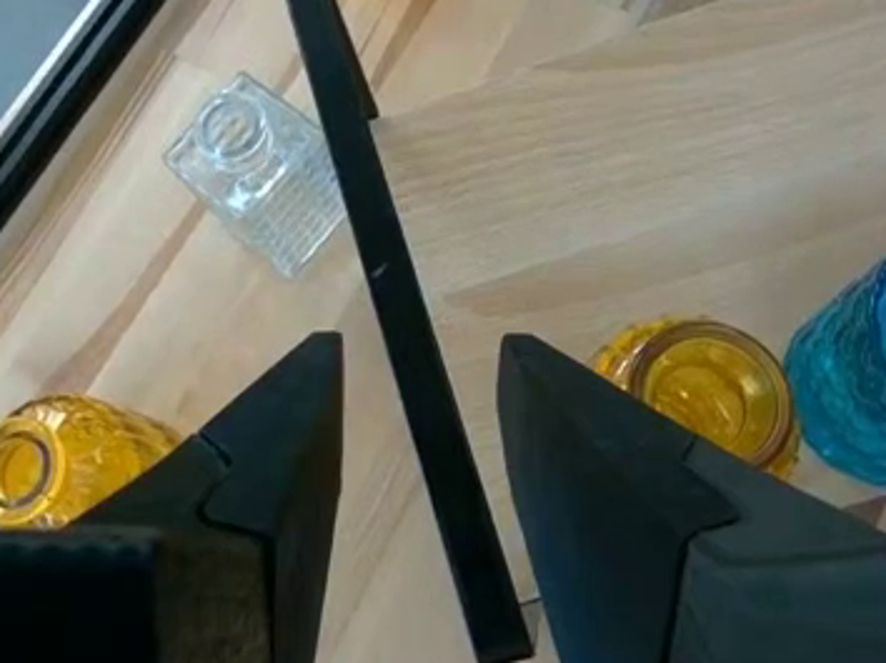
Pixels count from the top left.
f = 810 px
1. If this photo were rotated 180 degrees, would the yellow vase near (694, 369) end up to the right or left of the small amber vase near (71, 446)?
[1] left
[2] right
1
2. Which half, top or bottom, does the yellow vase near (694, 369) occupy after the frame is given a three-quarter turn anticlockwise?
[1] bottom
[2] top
1
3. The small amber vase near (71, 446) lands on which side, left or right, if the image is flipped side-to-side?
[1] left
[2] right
2
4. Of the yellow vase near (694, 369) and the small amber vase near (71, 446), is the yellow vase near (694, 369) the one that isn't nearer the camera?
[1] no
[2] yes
1
